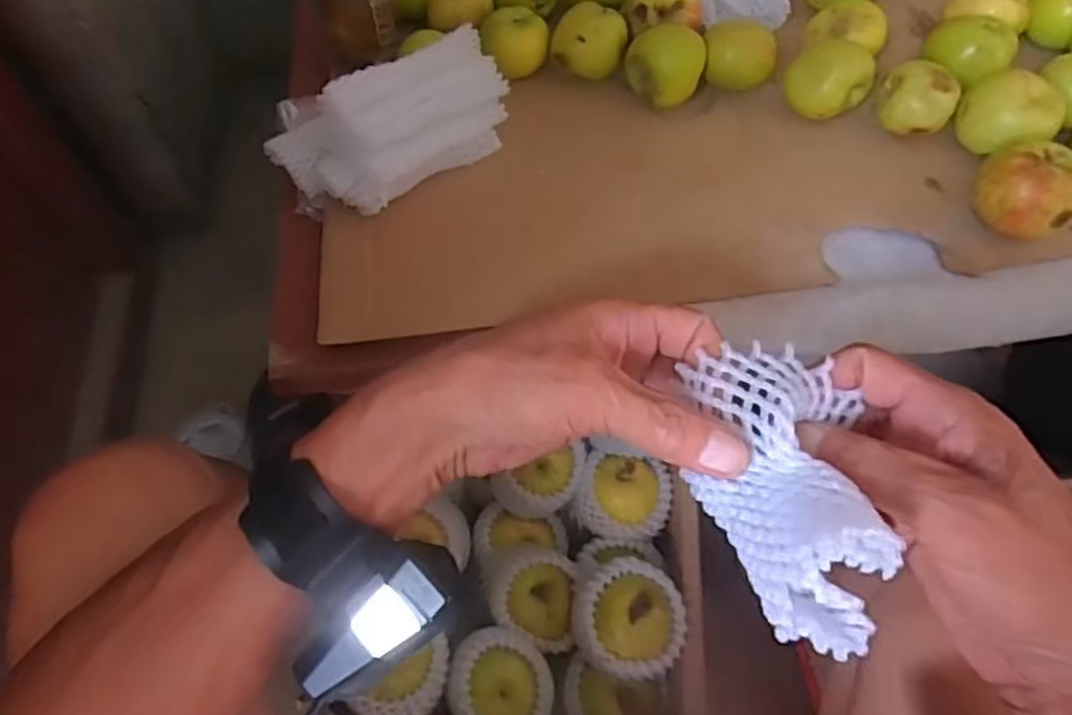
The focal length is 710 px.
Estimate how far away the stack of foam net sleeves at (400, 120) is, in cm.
52.1
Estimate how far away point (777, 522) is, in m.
0.24
